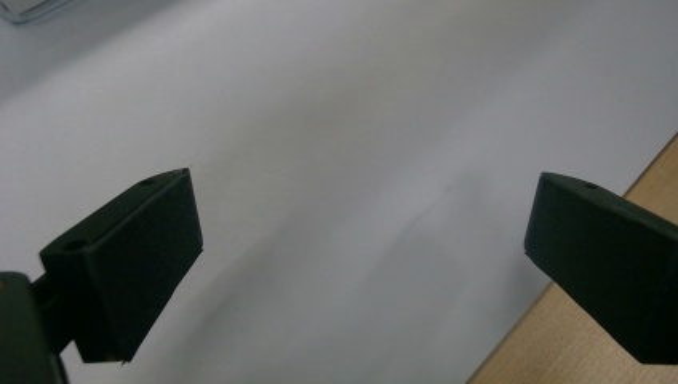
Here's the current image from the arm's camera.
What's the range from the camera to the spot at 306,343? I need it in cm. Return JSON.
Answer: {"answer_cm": 10.7}
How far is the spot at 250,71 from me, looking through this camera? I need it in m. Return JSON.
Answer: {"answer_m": 0.156}
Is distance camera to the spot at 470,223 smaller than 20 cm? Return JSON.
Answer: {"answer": true}
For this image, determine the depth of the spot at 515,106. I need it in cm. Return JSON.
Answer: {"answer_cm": 14.5}
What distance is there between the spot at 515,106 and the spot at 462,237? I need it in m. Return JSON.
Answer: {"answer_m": 0.065}
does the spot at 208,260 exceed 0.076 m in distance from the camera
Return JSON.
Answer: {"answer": true}
